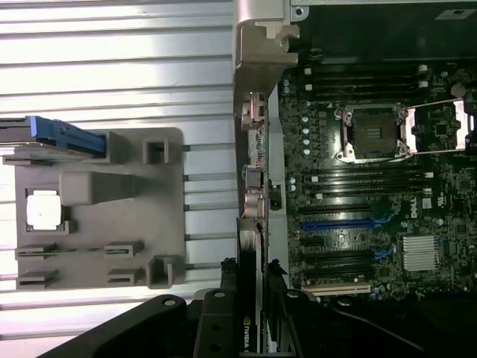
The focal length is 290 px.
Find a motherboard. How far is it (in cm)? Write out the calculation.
Pixel: (380, 136)
Edge pixels: (377, 65), (377, 299)
Apparent size = 299 - 65 = 234 px
Real size ≈ 30.3 cm
Depth = focal length × real size / apparent size = 290 × 30.3 / 234 = 37.6 cm
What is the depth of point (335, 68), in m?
0.376
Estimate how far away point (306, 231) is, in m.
0.378
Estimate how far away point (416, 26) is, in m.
0.284
